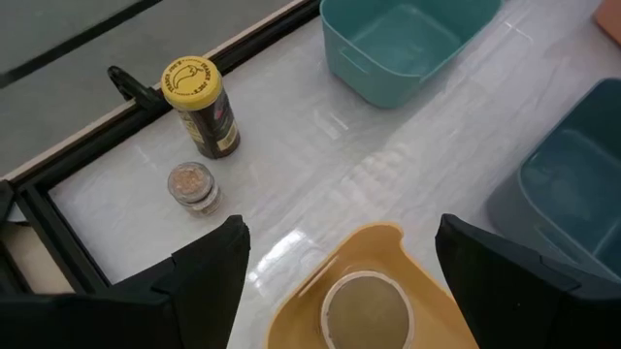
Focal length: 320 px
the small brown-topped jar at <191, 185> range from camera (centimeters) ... 28.5
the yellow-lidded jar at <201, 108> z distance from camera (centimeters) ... 27.1
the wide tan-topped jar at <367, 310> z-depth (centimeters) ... 19.8
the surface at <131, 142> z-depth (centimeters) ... 35.9
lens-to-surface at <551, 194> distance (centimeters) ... 35.5
